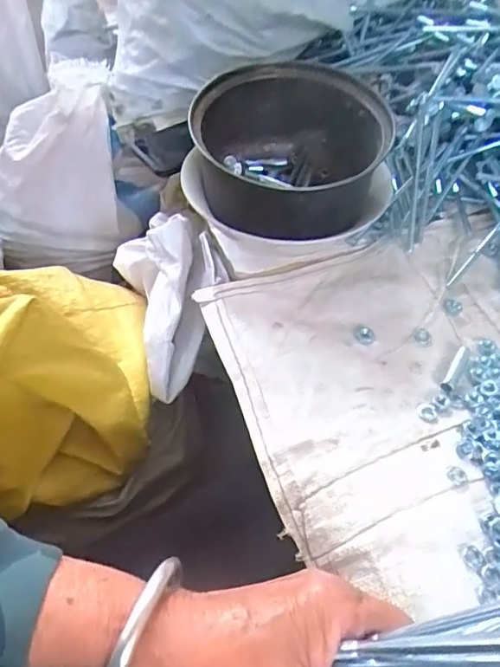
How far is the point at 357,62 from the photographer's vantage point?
64.6 cm

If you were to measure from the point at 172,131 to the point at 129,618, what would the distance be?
1.870ft

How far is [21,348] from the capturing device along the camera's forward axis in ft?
1.55

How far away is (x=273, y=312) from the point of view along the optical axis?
0.46 m

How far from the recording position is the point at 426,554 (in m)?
0.34

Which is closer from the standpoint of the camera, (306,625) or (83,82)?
(306,625)

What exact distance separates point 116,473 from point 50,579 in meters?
0.24

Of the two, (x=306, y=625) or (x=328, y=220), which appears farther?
(x=328, y=220)

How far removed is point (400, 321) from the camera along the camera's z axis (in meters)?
0.46

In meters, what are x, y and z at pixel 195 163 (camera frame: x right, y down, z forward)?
(-0.052, -0.161, 0.505)

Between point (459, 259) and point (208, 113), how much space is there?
268mm

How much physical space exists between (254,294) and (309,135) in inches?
7.28

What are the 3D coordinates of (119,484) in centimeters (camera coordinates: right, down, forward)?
(-12.5, 14.5, 51.3)

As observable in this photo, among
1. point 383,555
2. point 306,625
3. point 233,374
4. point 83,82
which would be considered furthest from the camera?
point 83,82

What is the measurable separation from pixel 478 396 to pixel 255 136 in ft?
1.09

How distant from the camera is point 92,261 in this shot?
79.2 centimetres

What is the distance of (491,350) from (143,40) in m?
0.53

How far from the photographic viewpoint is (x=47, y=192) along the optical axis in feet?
2.41

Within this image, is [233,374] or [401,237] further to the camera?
[401,237]

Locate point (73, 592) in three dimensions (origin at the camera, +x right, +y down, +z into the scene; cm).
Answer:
(-8.4, 12.4, 25.6)

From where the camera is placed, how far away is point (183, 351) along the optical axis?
0.52m

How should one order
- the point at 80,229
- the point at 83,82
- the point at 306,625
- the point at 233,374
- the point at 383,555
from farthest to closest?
the point at 80,229
the point at 83,82
the point at 233,374
the point at 383,555
the point at 306,625

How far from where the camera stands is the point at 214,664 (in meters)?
0.23
